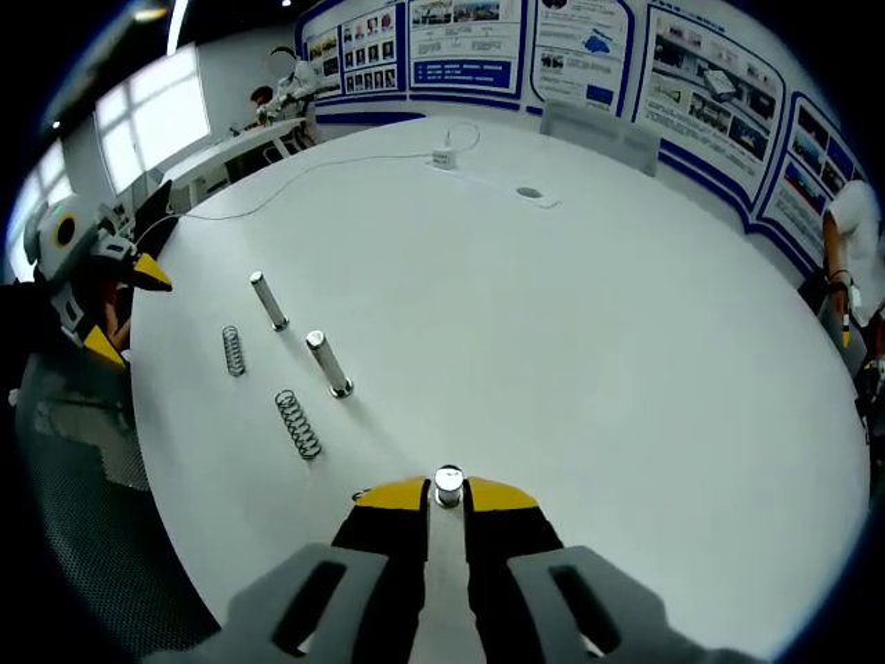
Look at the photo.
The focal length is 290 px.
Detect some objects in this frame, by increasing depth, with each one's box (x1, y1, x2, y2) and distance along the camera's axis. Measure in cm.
- metal spring: [275, 390, 322, 461]; 18.3 cm
- metal spring: [221, 325, 246, 376]; 21.2 cm
- white power adapter: [431, 134, 456, 170]; 43.9 cm
- gray mesh chair: [539, 101, 660, 177]; 66.6 cm

